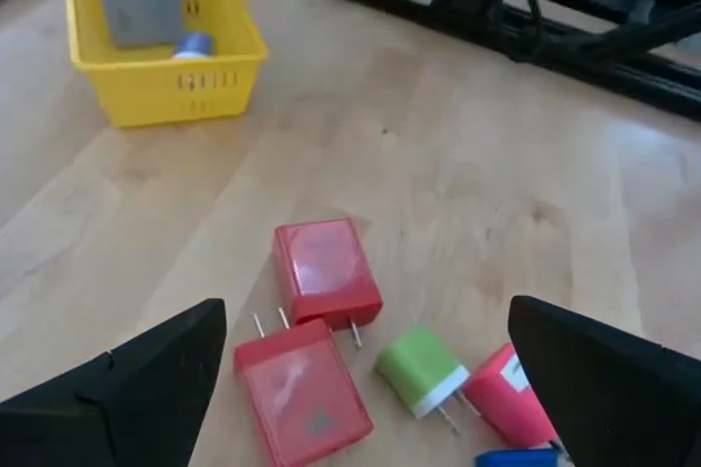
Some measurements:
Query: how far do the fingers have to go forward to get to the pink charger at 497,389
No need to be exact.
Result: 6 cm
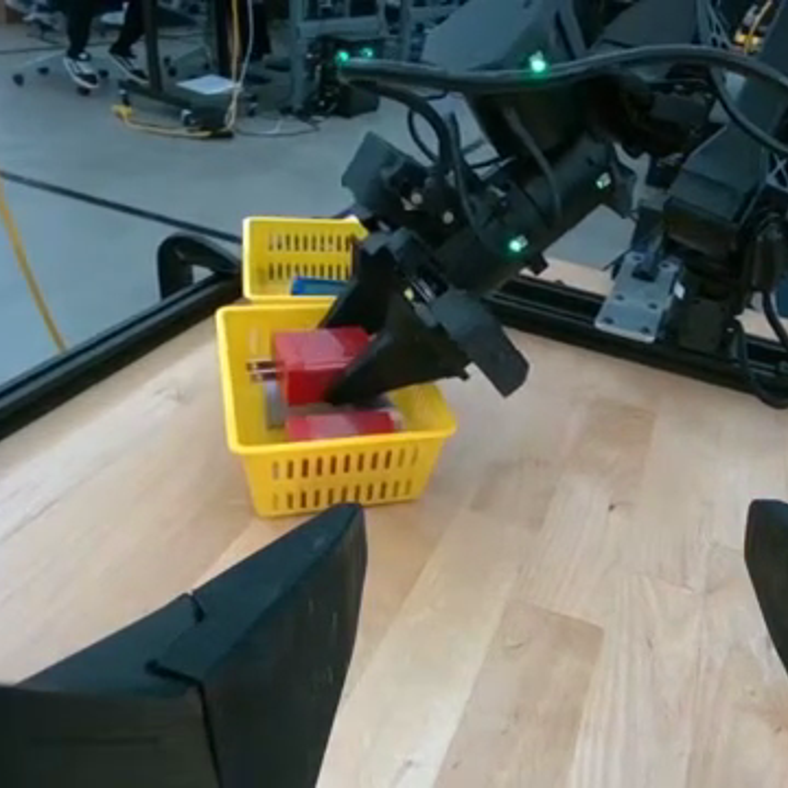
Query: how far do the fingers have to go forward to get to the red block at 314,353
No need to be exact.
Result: 28 cm
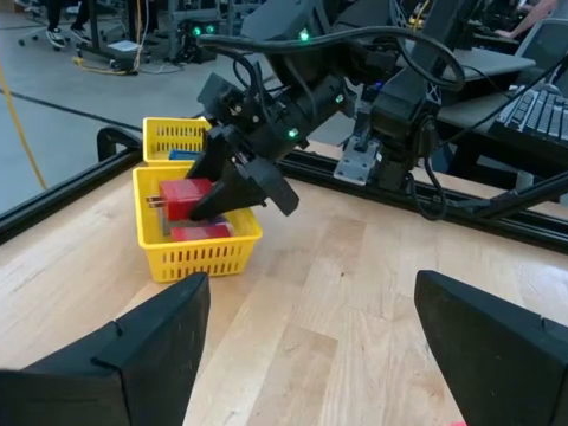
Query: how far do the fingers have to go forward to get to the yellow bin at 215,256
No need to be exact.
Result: 23 cm
